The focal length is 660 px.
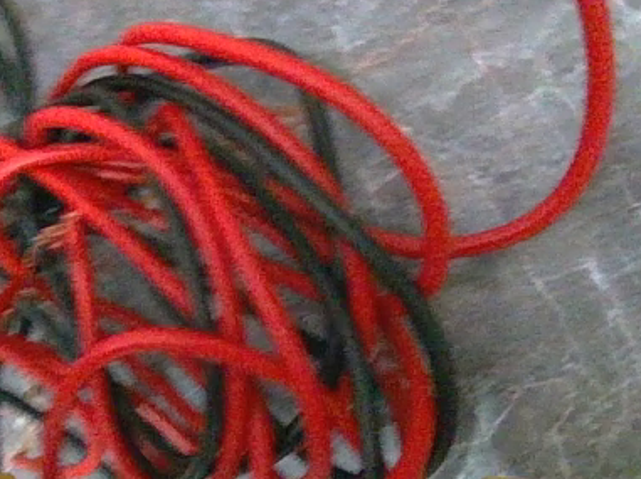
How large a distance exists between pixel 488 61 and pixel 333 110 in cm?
2.6

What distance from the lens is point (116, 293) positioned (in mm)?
138

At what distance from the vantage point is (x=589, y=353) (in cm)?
10.1

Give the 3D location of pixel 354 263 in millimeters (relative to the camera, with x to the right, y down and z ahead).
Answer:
(5, 3, 97)

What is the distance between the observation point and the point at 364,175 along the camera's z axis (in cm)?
11.4

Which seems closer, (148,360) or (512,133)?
(512,133)

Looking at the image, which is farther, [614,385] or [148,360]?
[148,360]

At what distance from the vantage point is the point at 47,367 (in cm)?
11.4

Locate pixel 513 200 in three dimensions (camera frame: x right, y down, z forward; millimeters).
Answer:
(29, -6, 104)

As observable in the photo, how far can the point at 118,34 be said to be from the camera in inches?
5.29

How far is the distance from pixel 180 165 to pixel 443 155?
0.136 ft

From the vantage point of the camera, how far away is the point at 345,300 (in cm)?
9.8

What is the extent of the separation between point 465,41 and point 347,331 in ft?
0.16

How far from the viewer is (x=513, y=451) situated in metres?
0.11

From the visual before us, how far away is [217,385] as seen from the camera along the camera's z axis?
9.8 centimetres

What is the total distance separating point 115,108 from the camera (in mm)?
102

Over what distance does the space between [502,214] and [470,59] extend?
0.02 meters

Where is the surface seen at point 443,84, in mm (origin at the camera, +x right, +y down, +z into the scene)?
(19, -24, 107)

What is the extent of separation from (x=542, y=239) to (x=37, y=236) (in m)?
0.09
